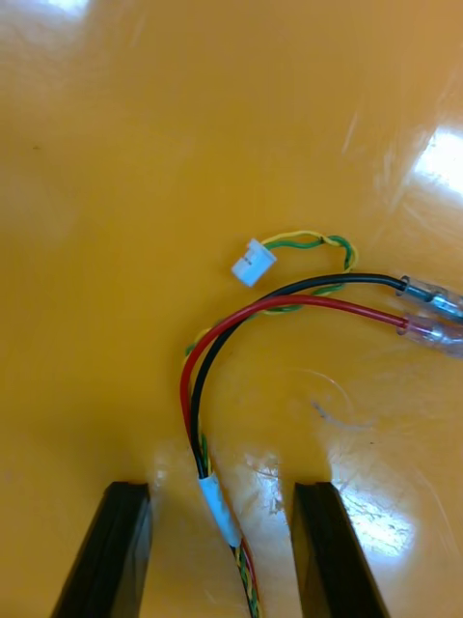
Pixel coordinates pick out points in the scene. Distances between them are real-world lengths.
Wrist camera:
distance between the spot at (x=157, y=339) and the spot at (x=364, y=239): 5 cm
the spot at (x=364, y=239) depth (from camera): 8 cm
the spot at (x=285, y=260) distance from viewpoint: 8 cm
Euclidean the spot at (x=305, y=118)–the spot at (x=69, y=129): 5 cm
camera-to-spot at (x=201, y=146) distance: 7 cm
